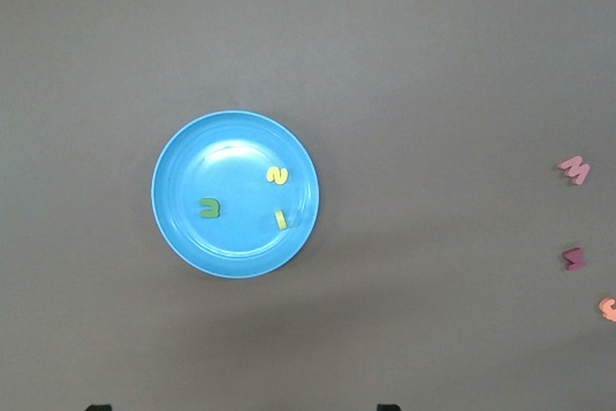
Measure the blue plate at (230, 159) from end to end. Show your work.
Physical span ~ 19.6 cm
Edge pixels: (235, 111), (235, 278)
Span in pixels = 278 - 111 = 167 px
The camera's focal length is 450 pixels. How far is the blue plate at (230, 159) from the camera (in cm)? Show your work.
Depth = focal length * physical span / span in pixels = 450 * 19.6 / 167 = 52.8 cm
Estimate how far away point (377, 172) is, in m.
0.540
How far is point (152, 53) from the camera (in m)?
0.518
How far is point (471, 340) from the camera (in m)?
0.578
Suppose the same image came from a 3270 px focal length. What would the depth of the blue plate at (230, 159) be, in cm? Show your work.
Depth = focal length * physical span / span in pixels = 3270 * 19.6 / 167 = 383.8 cm
